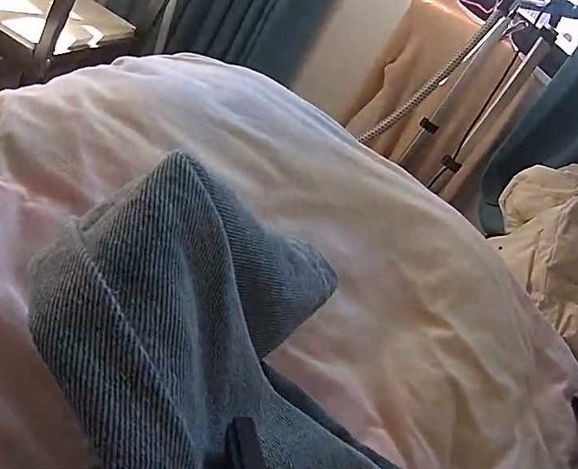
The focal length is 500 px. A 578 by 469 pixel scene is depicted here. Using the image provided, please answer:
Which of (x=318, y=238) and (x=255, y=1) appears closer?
(x=318, y=238)

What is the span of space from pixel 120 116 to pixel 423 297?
23.8cm

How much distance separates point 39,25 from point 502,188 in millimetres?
1223

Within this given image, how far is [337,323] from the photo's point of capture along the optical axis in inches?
11.39

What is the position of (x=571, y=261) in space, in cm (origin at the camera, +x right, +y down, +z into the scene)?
(57.3, 3.1, 87.6)

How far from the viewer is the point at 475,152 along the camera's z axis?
132.7cm

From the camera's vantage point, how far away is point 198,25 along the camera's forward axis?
1505 mm

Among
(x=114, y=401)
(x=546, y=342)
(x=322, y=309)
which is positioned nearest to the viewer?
(x=114, y=401)

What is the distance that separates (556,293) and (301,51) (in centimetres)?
103.9

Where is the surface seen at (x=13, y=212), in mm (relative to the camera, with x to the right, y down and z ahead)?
(-129, -14, 208)

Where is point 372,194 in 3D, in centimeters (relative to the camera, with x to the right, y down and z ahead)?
(6.6, -3.2, 38.8)

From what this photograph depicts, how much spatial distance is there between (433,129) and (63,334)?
1308 millimetres

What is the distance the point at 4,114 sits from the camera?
0.879ft

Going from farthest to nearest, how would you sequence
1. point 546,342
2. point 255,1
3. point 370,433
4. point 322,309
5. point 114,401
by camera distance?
point 255,1 > point 546,342 > point 322,309 > point 370,433 > point 114,401

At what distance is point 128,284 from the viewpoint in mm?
105

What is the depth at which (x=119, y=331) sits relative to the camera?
0.095 metres

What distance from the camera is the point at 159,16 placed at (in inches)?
42.53

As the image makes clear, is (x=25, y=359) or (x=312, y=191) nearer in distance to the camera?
(x=25, y=359)

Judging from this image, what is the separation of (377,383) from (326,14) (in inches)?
54.61

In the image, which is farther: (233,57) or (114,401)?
(233,57)

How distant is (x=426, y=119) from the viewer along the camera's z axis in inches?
50.62

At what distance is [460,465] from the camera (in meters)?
0.267

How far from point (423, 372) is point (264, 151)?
0.604 feet
